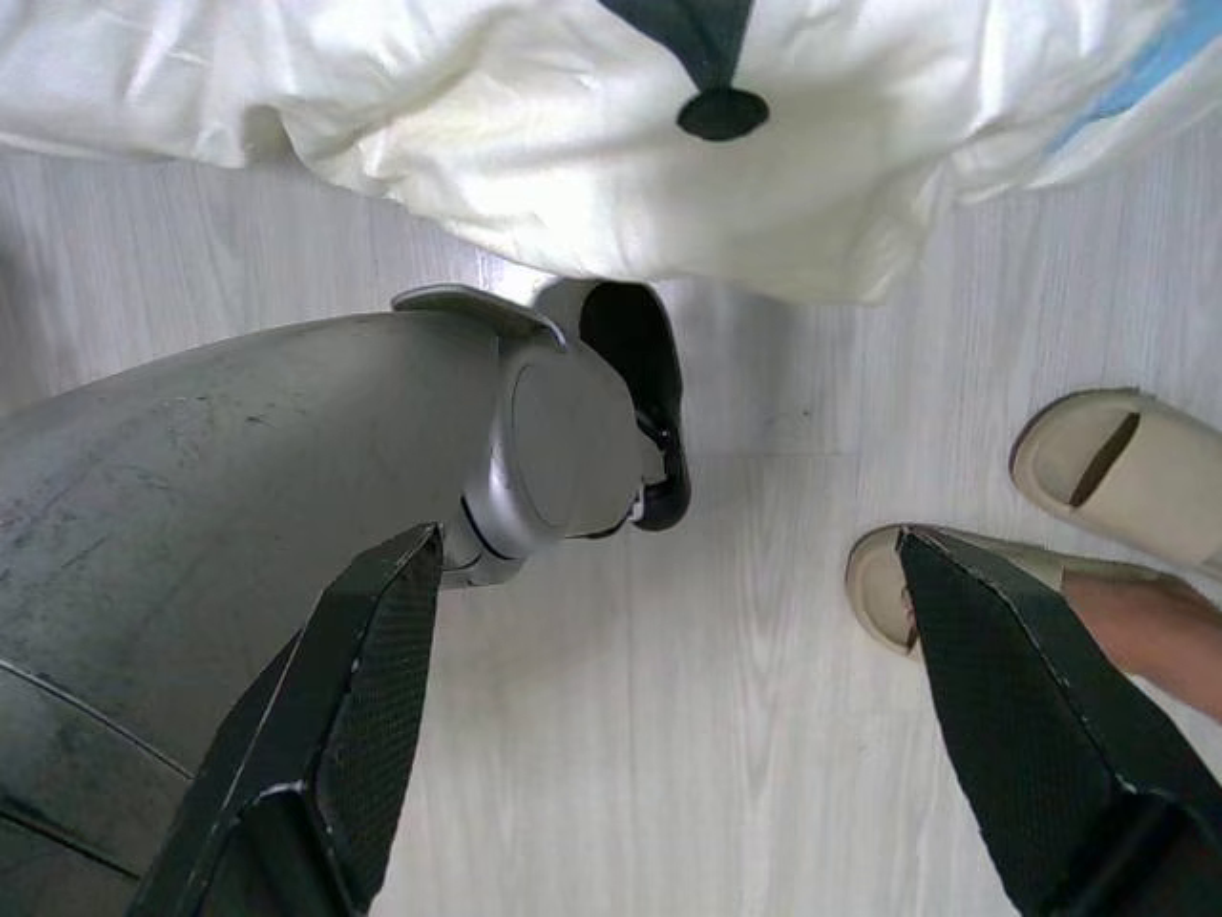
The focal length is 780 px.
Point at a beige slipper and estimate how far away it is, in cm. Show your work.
Position in the image: (1114, 463)
Edges: (1107, 535), (1160, 404)
Size in pixels = sqrt((1160 - 1107)^2 + (535 - 404)^2) = 141 px
Actual size ≈ 10.0 cm
Distance from the camera = focal length * actual size / size in pixels = 780 * 10.0 / 141 = 55.3 cm
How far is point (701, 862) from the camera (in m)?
0.697
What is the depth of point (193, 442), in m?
0.127
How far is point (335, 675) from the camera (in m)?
0.076
